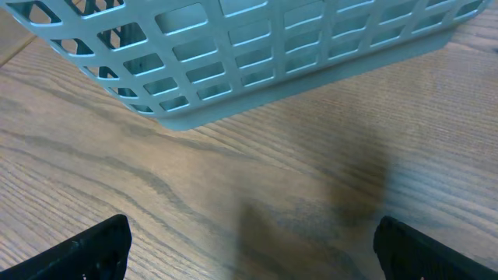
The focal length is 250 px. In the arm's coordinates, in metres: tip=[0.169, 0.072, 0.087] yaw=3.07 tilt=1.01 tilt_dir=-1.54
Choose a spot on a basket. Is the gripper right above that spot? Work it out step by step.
Basket: at (196, 59)
Going straight down, the gripper lands at: (271, 260)
Error right in the picture: about -0.036 m
Error up in the picture: about 0.108 m
Picture right, in the arm's axes = (cos(yaw), sin(yaw)) = (cos(3.07), sin(3.07)) = (-0.997, 0.072)
Picture up, in the arm's axes = (-sin(yaw), cos(yaw)) = (-0.072, -0.997)
Move = error right * picture right + error up * picture up = -0.036 * (-0.997, 0.072) + 0.108 * (-0.072, -0.997) = (0.028, -0.110) m
Goal = tip + move = (0.169, 0.072) + (0.028, -0.110) = (0.197, -0.038) m
Distance to move = sqrt(0.028^2 + (-0.110)^2) = 0.114 m
Lined up (within 0.02 m)? 0.114 >= 0.02, so no
